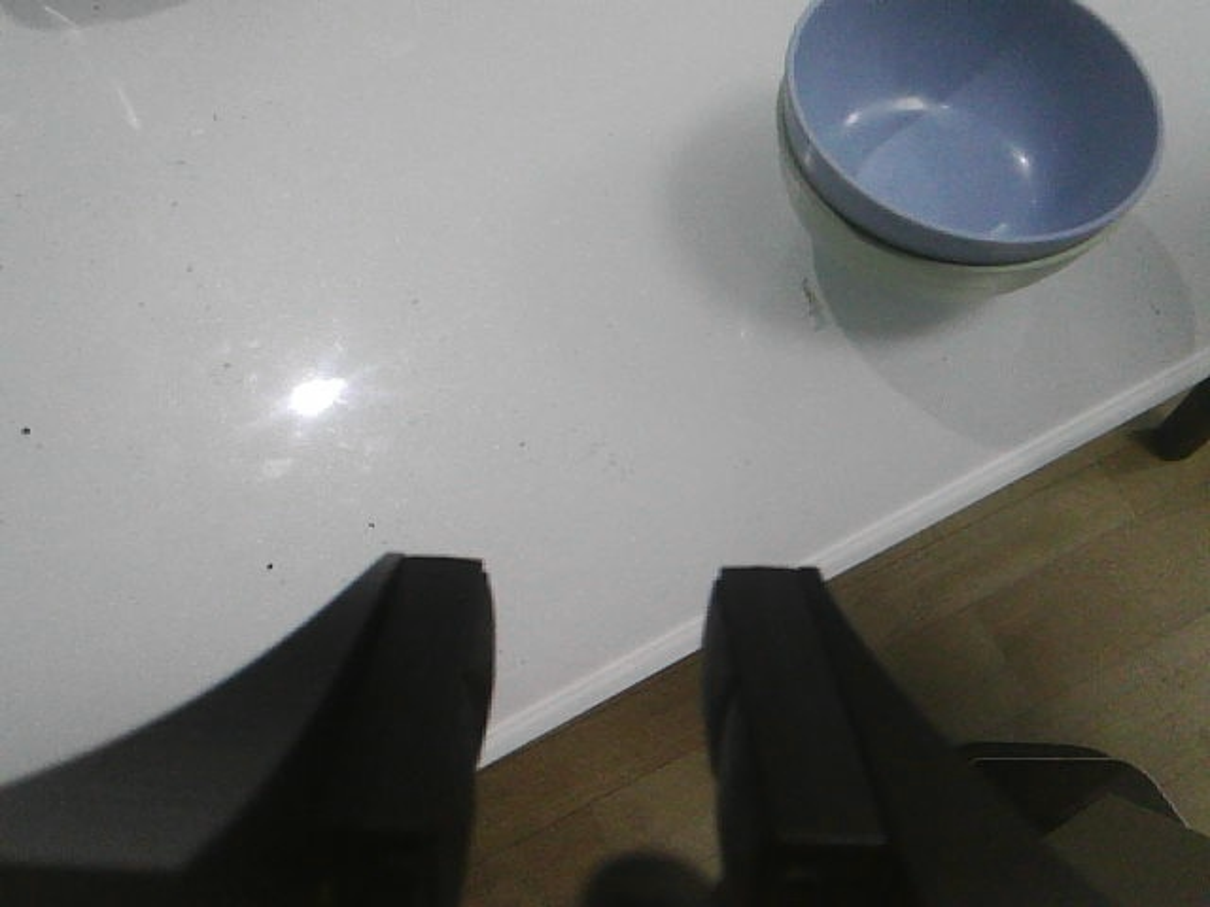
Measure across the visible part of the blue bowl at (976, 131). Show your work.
Actual size ≈ 13.0 cm
Edge pixels: (787, 132), (1159, 132)
Size in pixels = 1159 - 787 = 372 px
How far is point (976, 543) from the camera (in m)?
1.103
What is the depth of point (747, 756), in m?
0.085
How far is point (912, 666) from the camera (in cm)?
104.6
